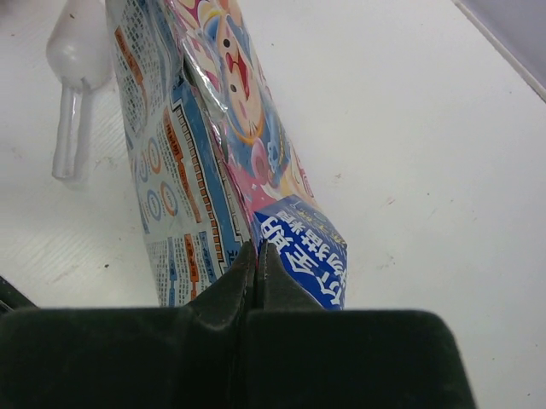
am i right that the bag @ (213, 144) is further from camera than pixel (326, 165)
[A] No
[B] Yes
[A] No
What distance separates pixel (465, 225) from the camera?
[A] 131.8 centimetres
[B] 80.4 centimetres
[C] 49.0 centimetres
[C] 49.0 centimetres
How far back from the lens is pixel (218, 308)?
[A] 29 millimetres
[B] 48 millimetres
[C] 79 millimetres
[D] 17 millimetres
[C] 79 millimetres
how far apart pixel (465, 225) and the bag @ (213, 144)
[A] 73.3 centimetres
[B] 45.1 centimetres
[B] 45.1 centimetres
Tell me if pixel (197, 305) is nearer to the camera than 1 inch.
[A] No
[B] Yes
[A] No
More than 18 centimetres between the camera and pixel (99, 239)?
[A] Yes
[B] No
[A] Yes
